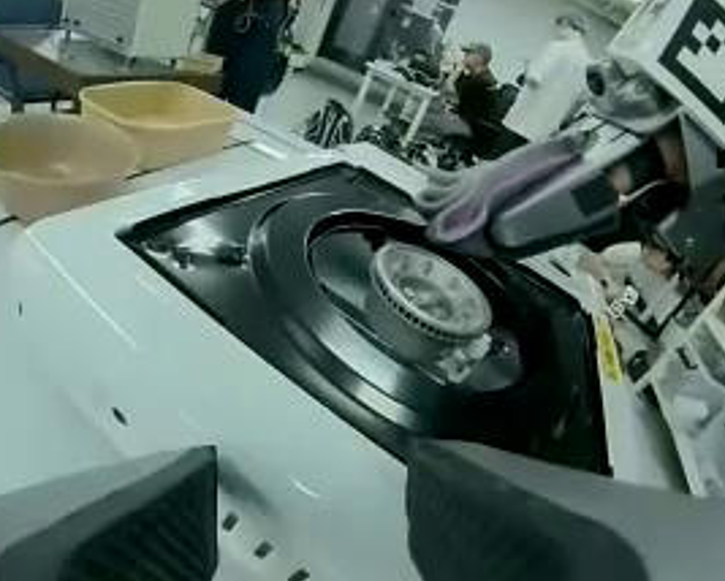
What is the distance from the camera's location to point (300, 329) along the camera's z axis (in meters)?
0.13

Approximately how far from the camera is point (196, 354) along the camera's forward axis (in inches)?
4.36

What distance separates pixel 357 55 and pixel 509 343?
21.050ft

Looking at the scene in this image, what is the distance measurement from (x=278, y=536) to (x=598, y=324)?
0.27m

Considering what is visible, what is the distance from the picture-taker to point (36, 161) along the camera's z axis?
0.829 ft

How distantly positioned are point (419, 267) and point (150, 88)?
0.41m

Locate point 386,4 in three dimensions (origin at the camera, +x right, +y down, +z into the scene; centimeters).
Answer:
(44.8, -411.9, 514.6)

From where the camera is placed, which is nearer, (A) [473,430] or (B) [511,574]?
(B) [511,574]

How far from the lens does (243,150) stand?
1.554 feet

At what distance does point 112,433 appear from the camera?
0.12 m

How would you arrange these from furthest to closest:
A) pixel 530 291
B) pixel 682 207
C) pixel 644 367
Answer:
pixel 644 367 → pixel 530 291 → pixel 682 207

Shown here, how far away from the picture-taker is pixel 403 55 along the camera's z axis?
341.0 centimetres

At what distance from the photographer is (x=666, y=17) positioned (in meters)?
0.16

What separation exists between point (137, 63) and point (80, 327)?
133.5 centimetres

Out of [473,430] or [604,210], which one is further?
[604,210]

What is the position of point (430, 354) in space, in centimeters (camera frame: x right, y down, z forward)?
(2.6, 2.4, 15.7)

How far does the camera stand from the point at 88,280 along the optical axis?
4.32 inches

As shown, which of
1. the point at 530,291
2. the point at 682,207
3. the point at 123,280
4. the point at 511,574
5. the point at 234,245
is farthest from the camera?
the point at 530,291

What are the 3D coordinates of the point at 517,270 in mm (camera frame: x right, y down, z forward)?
(112, -14, 293)

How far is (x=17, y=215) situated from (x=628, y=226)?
41.0 centimetres

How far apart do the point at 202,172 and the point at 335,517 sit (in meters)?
0.37

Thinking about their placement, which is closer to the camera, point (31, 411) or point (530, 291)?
point (31, 411)

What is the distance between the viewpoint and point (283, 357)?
12.3 centimetres
